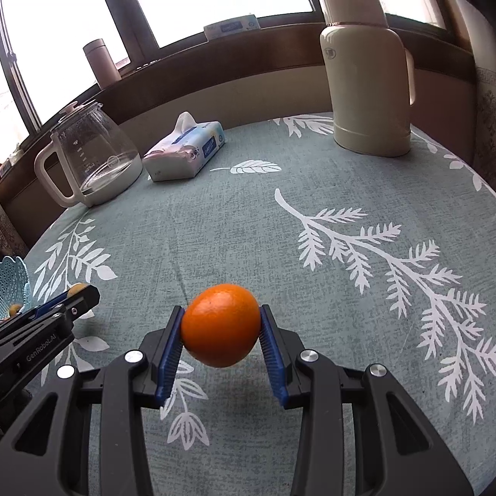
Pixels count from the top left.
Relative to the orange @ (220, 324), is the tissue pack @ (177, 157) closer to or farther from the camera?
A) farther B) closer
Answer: A
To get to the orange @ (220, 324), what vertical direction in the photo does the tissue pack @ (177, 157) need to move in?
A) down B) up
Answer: A
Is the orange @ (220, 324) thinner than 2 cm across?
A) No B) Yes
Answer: A
